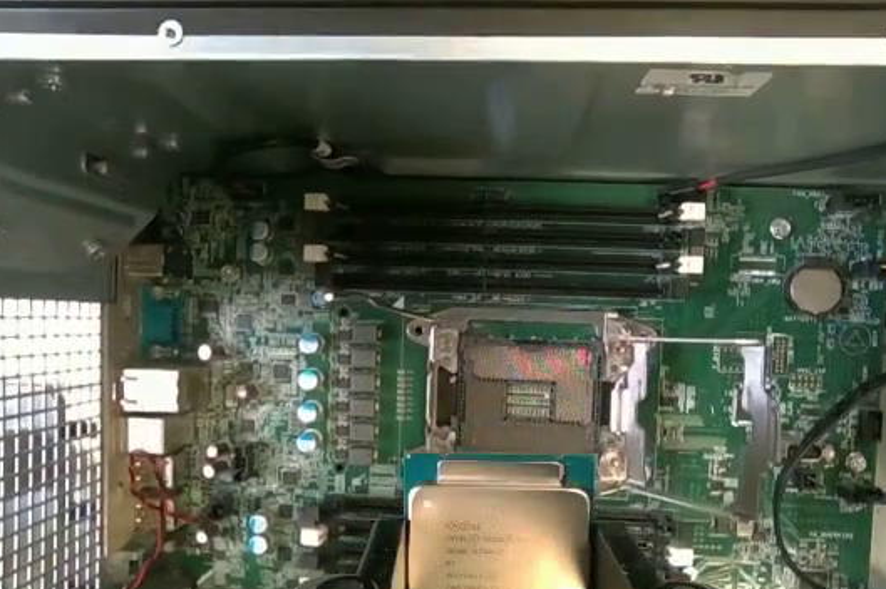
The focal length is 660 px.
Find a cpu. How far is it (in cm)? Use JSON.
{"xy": [493, 568], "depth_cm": 14.1}
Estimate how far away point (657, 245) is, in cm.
26.8
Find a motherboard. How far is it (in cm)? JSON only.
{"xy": [721, 430], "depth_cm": 27.5}
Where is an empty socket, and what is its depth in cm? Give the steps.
Pixel: (528, 389)
Edges: (460, 394), (596, 397)
Apparent size = sqrt((596 - 460)^2 + (397 - 394)^2) = 136 px
True size ≈ 5.6 cm
Distance from the camera = focal length * true size / apparent size = 660 * 5.6 / 136 = 27.2 cm
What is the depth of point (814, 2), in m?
0.121
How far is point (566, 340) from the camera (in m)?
0.275
